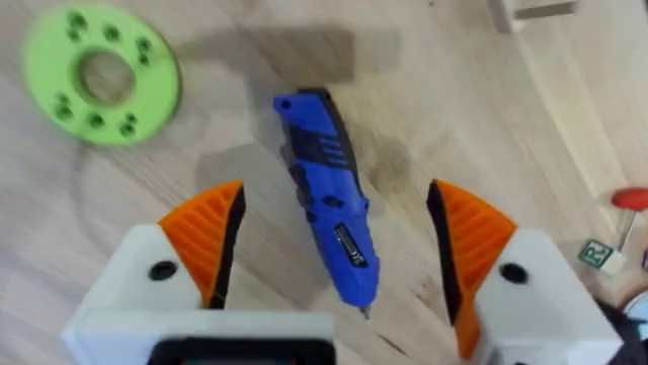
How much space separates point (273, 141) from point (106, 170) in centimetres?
12.9

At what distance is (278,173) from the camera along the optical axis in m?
0.320

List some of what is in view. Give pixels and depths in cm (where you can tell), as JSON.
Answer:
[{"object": "blue screwdriver", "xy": [329, 223], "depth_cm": 30.5}, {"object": "green ring-shaped disc", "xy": [99, 74]}]

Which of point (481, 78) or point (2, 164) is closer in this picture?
point (2, 164)

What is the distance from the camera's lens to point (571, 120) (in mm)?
391

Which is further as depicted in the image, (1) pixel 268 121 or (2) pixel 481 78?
(2) pixel 481 78

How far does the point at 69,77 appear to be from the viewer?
0.779 ft

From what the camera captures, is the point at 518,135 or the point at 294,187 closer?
the point at 294,187

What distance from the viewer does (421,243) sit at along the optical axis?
388mm

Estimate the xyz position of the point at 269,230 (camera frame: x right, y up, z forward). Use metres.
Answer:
(-0.053, -0.049, 0.335)

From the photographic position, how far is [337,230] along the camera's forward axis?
306mm

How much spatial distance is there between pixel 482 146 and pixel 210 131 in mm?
259

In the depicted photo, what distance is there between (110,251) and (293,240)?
0.151 meters

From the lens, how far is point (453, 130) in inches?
13.96

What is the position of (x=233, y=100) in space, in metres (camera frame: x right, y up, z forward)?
(-0.075, 0.060, 0.290)

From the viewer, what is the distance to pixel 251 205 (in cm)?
32.3

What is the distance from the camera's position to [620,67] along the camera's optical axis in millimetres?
384

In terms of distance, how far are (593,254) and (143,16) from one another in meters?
0.533
